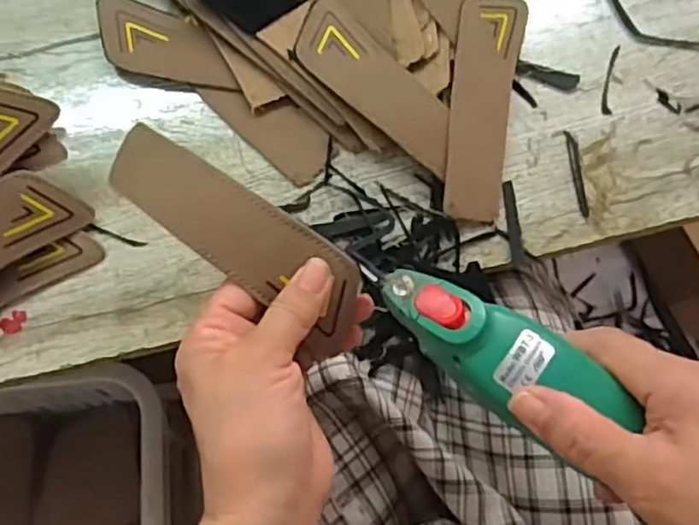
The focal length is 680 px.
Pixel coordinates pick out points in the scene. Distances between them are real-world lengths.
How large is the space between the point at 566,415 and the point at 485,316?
49 millimetres

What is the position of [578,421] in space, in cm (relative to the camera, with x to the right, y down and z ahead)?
(8.7, 6.0, 25.9)

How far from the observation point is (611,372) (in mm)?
285

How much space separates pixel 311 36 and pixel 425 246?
0.488 ft

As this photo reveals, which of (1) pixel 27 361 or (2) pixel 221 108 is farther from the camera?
(2) pixel 221 108

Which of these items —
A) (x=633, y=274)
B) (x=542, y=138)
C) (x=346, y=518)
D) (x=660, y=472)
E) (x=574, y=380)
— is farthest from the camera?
(x=633, y=274)

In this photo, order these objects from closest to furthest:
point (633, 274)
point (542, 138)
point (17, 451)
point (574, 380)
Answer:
point (574, 380), point (542, 138), point (17, 451), point (633, 274)

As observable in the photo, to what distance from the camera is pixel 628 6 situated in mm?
456

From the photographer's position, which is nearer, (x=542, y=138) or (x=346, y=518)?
(x=346, y=518)

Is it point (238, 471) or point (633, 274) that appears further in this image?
point (633, 274)

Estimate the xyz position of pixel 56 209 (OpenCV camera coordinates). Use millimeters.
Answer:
(-171, -31, 398)

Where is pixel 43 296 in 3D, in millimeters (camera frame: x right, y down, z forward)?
(-183, 20, 409)

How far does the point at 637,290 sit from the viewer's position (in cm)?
96.4

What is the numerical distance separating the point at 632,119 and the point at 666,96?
0.090ft

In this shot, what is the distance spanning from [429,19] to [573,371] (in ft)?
0.82

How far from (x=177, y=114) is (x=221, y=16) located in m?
0.07

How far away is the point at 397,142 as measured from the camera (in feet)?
1.34

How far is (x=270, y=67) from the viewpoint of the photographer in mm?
428

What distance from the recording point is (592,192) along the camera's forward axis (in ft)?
1.37

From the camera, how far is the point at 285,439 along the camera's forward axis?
26.5cm

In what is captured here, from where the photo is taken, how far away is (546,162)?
42.5 cm

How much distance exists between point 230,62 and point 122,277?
15.2 centimetres

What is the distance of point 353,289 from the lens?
12.59 inches
